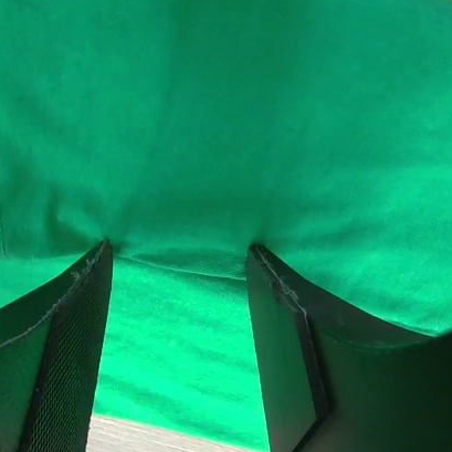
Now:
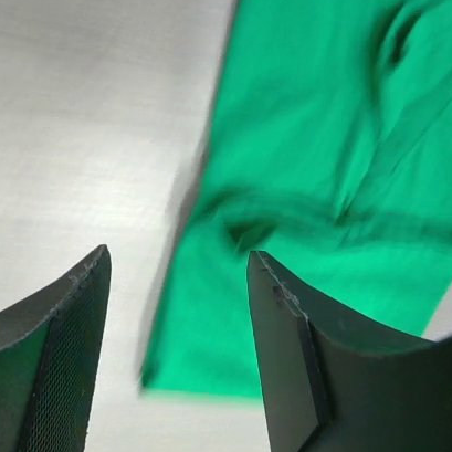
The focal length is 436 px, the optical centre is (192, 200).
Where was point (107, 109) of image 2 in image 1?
out of view
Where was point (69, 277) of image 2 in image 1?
on the gripper
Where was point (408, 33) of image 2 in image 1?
out of view
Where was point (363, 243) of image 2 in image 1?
out of view
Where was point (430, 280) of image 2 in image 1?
out of view
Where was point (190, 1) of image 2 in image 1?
out of view
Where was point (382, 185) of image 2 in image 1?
out of view
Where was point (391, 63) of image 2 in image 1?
out of view
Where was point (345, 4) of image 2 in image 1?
out of view
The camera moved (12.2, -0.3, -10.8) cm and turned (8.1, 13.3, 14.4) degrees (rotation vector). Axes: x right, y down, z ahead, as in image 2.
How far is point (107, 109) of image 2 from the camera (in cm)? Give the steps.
In image 1: out of view, so can't triangulate
Depth ≈ 23.1 cm
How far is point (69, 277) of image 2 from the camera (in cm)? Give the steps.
In image 1: it moves with the camera, so can't triangulate
Depth ≈ 11.1 cm
